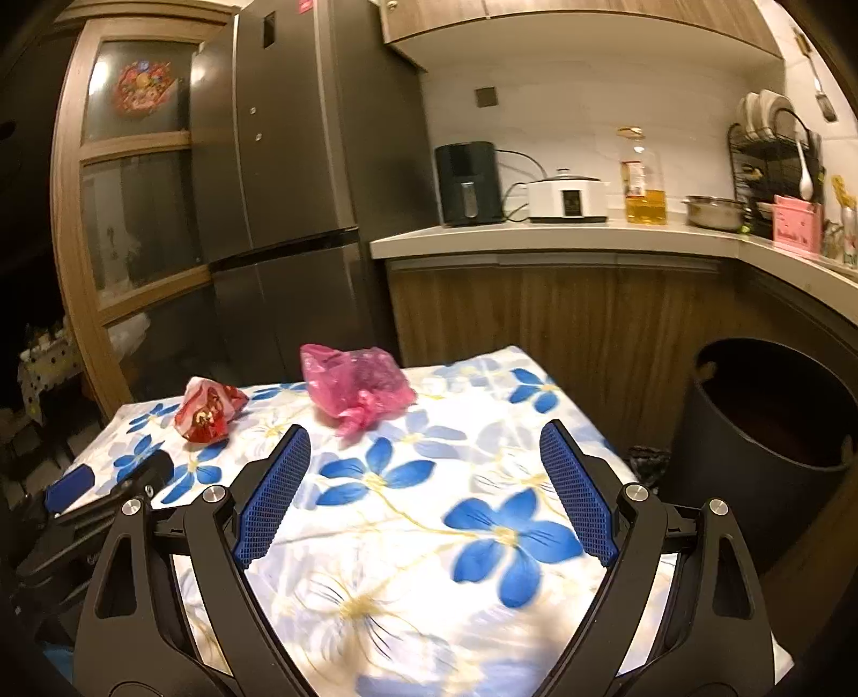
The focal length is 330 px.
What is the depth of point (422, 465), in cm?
27.7
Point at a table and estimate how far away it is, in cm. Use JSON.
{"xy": [408, 563], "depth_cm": 17.7}
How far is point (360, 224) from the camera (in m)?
0.828
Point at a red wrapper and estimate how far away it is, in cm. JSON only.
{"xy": [208, 410], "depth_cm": 30.1}
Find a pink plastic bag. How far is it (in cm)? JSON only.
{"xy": [357, 385], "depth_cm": 33.1}
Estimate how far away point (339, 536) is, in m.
0.202
